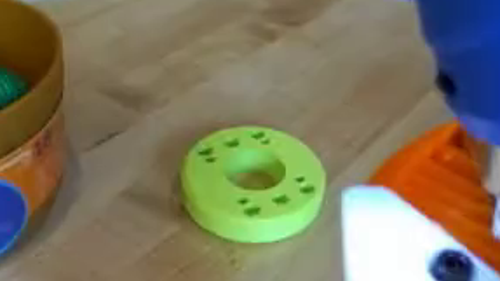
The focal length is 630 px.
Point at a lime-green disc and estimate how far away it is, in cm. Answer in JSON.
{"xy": [253, 171], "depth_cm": 40.8}
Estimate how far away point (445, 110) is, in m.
0.504
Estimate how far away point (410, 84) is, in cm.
52.8
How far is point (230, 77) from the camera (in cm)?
50.3
